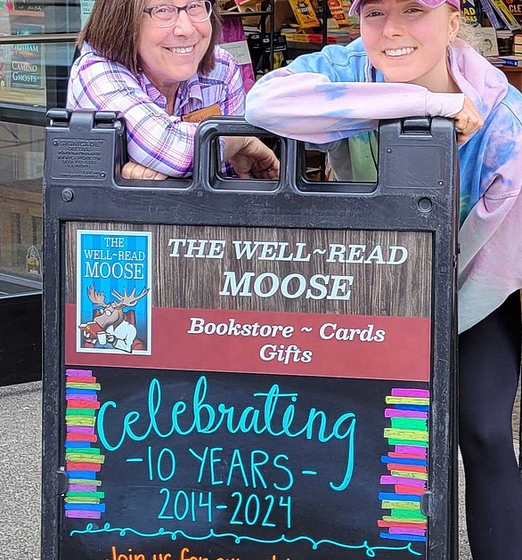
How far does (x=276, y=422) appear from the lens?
2.30m

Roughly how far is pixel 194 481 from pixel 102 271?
391 millimetres

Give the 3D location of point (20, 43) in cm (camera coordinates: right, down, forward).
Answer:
(-84, -82, 472)

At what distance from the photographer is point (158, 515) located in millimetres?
2339

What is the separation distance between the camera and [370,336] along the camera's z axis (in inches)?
88.6

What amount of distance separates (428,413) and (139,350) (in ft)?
1.65

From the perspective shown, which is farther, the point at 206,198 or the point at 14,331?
the point at 14,331

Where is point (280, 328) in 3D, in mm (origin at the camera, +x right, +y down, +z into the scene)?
(32, 82, 2276)

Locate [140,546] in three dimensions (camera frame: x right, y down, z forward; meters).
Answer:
(-0.21, 0.46, 2.35)

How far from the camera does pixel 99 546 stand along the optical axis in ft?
7.75

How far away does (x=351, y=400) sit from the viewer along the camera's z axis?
2.27 m

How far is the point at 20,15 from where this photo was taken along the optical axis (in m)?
4.81

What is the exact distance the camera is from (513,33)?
7.24m

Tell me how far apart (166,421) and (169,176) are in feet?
1.38

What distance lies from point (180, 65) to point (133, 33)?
107mm

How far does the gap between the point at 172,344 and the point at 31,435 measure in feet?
7.22

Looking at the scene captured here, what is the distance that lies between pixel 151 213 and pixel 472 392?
70 cm

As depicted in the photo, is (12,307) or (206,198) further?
(12,307)

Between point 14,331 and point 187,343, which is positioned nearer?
point 187,343

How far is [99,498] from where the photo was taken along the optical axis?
235 centimetres

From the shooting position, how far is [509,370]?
101 inches
